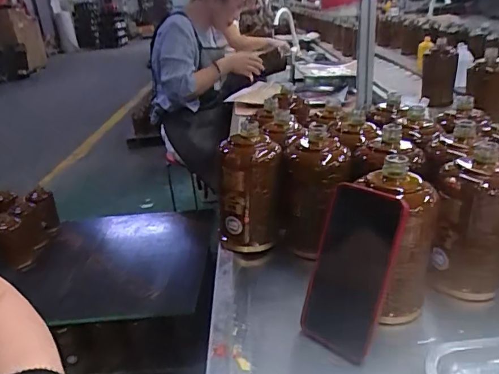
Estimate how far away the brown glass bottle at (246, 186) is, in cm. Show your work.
Endpoints: (251, 121), (248, 252)
Physical size ≈ 18.4 cm
Apparent size = √((251 - 248)² + (252 - 121)²) = 131 px
Focal length ≈ 440 px
Depth = focal length · physical size / apparent size = 440 · 18.4 / 131 = 61.8 cm
